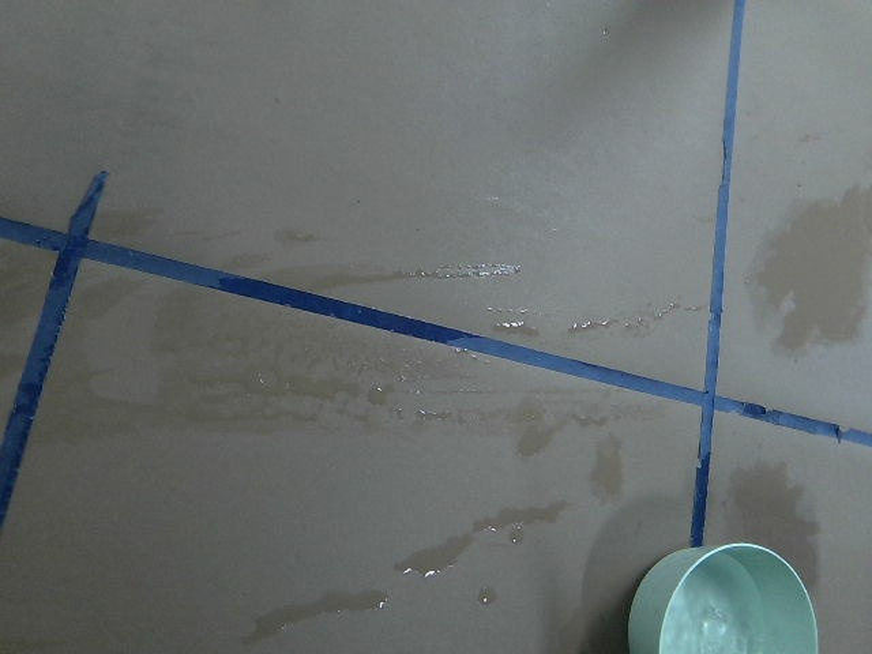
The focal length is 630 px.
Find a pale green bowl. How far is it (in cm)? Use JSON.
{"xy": [728, 598], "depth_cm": 40.6}
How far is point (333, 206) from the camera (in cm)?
35.9
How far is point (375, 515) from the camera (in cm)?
34.5
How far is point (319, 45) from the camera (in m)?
0.37
